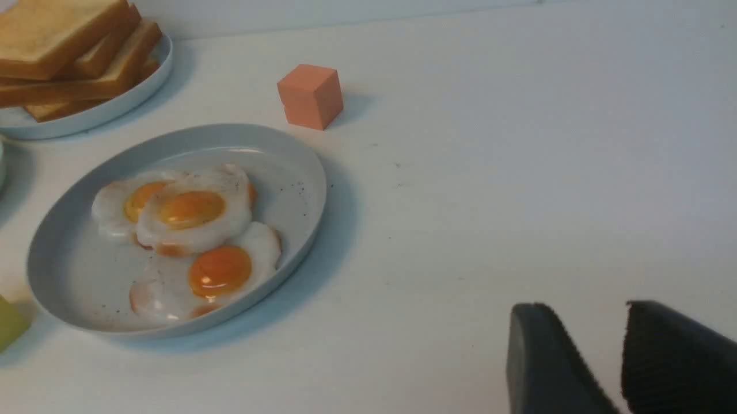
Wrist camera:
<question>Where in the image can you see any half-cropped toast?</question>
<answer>x=69, y=51</answer>
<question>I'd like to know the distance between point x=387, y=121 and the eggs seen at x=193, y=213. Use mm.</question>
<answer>166</answer>
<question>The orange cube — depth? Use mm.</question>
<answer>392</answer>
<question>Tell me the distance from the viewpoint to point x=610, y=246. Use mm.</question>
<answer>298</answer>
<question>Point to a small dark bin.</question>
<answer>No small dark bin in this image</answer>
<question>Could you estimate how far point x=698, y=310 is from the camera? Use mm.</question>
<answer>262</answer>
